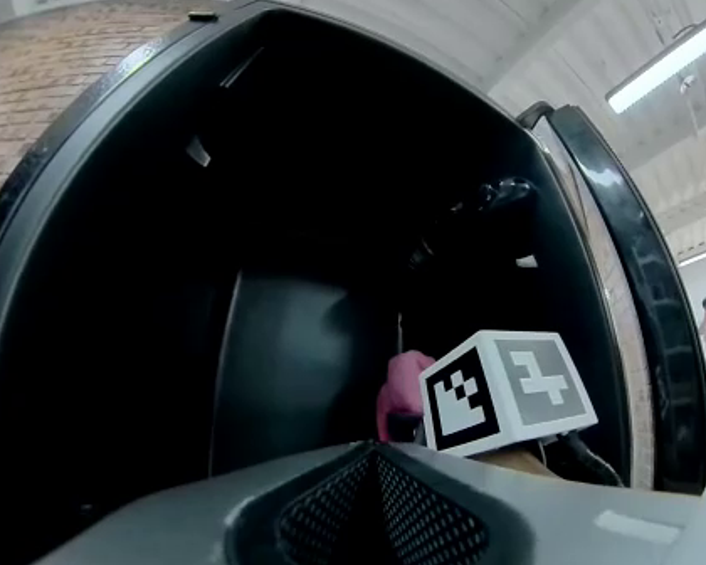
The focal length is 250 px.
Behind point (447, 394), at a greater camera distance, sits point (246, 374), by 18.8 cm.
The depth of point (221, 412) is 28.9 cm.
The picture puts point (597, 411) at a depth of 13.4 cm.
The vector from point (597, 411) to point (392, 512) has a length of 19.0 cm.
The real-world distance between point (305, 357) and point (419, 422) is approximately 19.6 cm.
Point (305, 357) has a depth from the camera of 36.5 cm.
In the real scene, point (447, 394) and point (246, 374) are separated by 28.5 cm, point to point.
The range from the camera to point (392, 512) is 7.8 cm.
